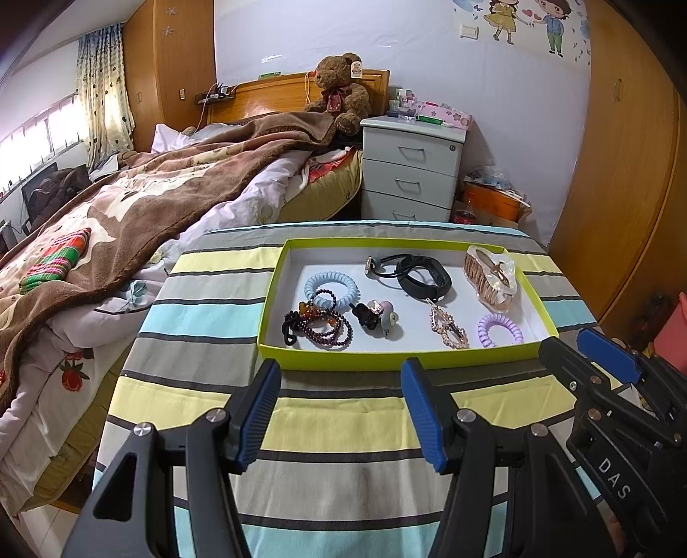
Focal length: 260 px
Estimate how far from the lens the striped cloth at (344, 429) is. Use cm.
17.6cm
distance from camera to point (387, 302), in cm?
24.3cm
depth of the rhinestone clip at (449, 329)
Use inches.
9.3in
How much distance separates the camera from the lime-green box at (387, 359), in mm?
192mm
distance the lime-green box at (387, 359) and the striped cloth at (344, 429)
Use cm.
6.2cm
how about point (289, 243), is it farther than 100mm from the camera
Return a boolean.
true
